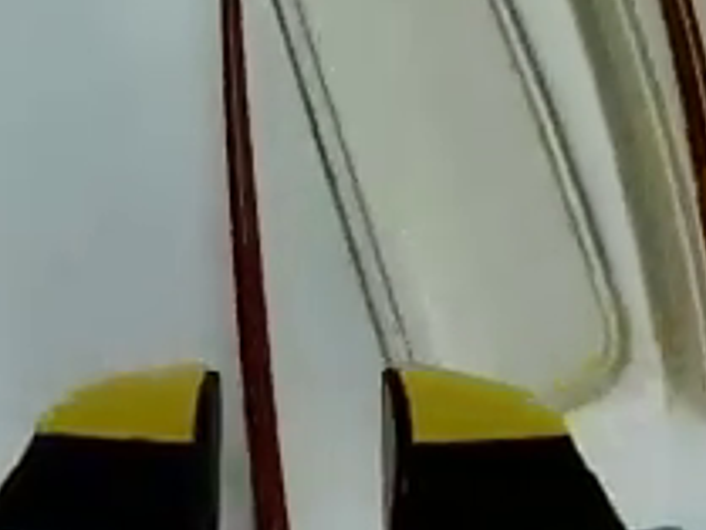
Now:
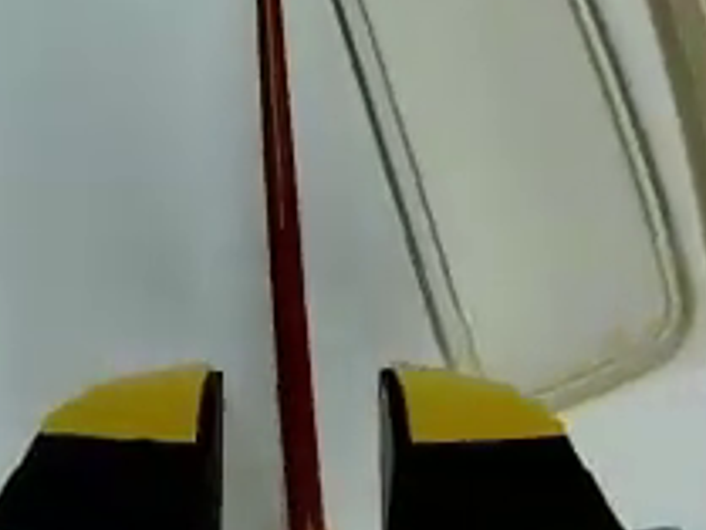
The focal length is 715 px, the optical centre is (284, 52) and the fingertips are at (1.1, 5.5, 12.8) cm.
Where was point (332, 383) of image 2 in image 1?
[294, 409]
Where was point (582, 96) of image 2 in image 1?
[526, 152]
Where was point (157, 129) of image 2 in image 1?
[131, 181]
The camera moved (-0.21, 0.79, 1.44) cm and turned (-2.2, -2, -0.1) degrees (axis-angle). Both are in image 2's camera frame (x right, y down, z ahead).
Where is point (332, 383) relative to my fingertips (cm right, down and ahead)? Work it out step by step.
In image 1: (294, 409)
Lens distortion: too large to triangulate
Depth by eye ≈ 13.1 cm
Right of the camera ≈ 1.0 cm
Down from the camera ≈ 6.6 cm
From the fingertips = (right, down, depth) − fingertips = (1.0, 6.6, 13.1) − (1.1, 5.5, 12.8) = (-0.1, 1.1, 0.3) cm
Between the fingers? maybe
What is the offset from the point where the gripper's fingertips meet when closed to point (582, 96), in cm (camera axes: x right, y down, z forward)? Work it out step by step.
In image 1: (526, 152)
Lens distortion: too large to triangulate
Depth by eye ≈ 14.5 cm
Right of the camera ≈ 6.5 cm
Down from the camera ≈ 0.9 cm
From the fingertips = (right, down, depth) − fingertips = (6.5, 0.9, 14.5) − (1.1, 5.5, 12.8) = (5.4, -4.6, 1.7) cm
Between the fingers? no
